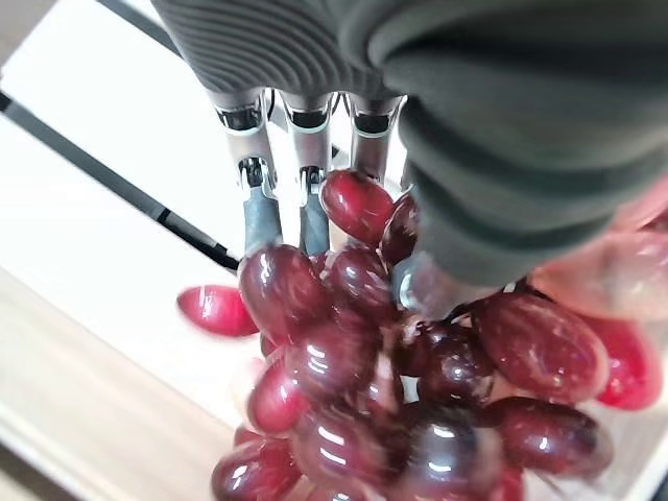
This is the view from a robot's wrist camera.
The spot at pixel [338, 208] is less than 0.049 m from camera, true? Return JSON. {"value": false}
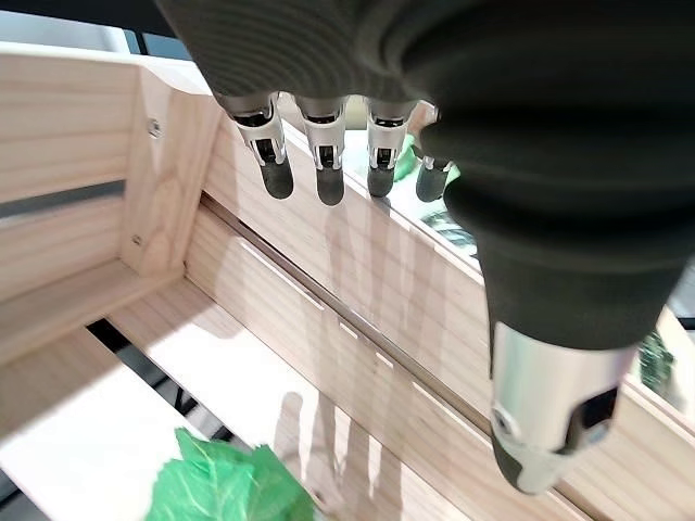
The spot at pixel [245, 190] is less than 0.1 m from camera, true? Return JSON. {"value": false}
